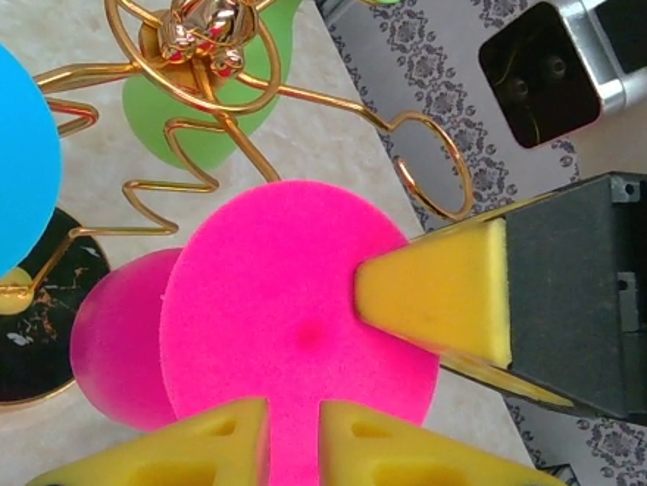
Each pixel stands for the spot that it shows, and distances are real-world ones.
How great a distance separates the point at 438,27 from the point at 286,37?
537mm

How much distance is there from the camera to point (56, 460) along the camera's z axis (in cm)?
37.8

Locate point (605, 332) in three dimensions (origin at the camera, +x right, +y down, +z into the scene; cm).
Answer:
(6.8, 2.1, 14.4)

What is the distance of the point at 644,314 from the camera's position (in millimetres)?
157

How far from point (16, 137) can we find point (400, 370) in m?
0.106

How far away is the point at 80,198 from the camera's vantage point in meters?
0.461

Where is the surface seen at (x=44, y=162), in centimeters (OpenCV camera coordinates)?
(-5.9, -1.7, 11.8)

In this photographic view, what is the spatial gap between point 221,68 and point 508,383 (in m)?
0.134

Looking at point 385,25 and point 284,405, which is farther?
point 385,25

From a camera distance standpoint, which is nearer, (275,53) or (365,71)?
(275,53)

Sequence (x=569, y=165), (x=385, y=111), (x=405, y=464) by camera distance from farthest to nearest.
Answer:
(x=385, y=111) > (x=569, y=165) > (x=405, y=464)

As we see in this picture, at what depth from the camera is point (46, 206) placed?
4.49 inches

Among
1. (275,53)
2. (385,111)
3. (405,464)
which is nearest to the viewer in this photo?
(405,464)

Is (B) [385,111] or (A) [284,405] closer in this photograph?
(A) [284,405]

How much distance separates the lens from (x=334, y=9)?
87.2 centimetres

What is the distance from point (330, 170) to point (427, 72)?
0.763 ft

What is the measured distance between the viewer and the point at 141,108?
1.096 ft

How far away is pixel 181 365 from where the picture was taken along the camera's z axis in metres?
0.122

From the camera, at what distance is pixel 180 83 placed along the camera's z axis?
0.191 m

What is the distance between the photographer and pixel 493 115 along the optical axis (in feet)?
2.469

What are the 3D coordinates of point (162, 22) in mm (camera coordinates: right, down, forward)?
(-52, -72, 182)

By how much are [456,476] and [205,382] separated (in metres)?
0.068
